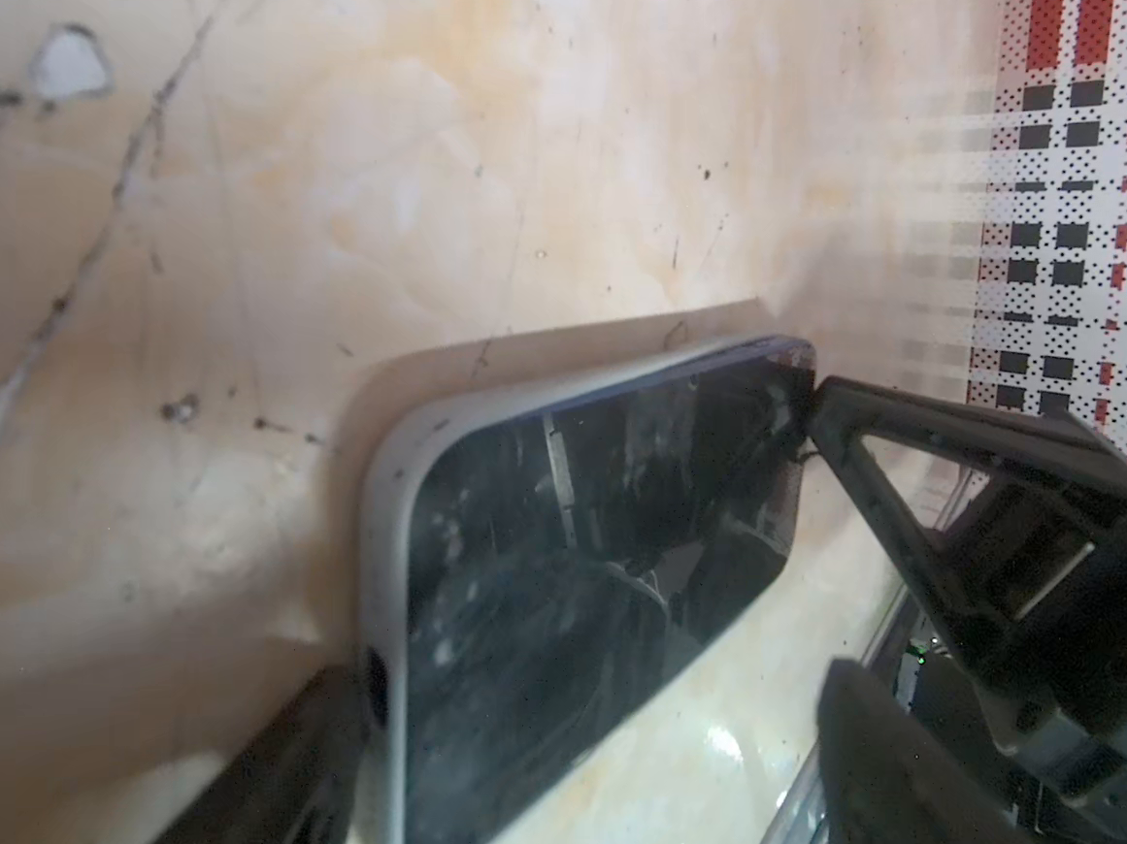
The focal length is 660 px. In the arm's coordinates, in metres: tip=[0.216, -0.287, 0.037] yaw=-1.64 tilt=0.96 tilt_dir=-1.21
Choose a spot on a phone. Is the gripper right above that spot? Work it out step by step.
Phone: at (578, 514)
Where the gripper would land: (487, 657)
Error right in the image ~ 0.022 m
Error up in the image ~ 0.017 m
Image right, in the arm's axes = (cos(yaw), sin(yaw)) = (cos(-1.64), sin(-1.64)) = (-0.069, -0.998)
Image up, in the arm's axes = (-sin(yaw), cos(yaw)) = (0.998, -0.069)
Move = error right * image right + error up * image up = 0.022 * (-0.069, -0.998) + 0.017 * (0.998, -0.069) = (0.015, -0.023) m
Target = tip + move = (0.216, -0.287) + (0.015, -0.023) = (0.231, -0.310) m
Distance to move = sqrt(0.015**2 + (-0.023)**2) = 0.027 m
Lined up (within 0.02 m)? 0.027 >= 0.02, so no
